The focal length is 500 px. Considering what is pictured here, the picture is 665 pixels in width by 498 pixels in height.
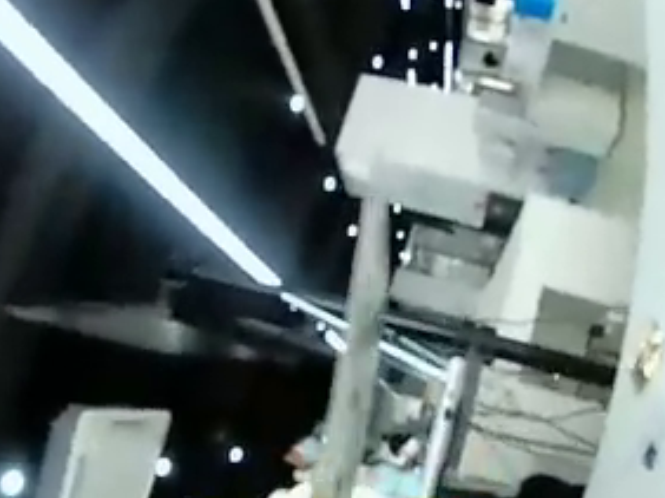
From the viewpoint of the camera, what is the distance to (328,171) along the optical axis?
16.808ft

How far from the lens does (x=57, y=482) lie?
2.076m

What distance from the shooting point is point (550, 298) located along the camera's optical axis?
1.899 m

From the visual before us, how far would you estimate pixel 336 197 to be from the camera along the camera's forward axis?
17.664ft

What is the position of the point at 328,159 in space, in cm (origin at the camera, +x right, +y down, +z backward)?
(-3.6, -92.9, -505.4)

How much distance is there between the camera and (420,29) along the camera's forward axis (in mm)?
5331

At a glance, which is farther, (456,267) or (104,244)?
(456,267)

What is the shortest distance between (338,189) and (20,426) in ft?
13.160

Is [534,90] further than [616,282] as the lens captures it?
Yes

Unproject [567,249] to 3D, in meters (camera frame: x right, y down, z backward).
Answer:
(0.957, -0.020, -1.866)

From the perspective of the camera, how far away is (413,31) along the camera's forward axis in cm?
535.6

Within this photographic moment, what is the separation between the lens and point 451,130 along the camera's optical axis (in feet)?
14.315

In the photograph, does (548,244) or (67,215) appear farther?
(67,215)

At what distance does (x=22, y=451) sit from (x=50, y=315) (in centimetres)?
207.1

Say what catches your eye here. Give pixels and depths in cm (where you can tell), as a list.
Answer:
- white box (423, 142): 442.5 cm
- thin upright strip (345, 385)

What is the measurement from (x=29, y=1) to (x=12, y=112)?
0.514 meters

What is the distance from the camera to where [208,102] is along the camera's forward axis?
313.0cm

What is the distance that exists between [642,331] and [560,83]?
3267 millimetres
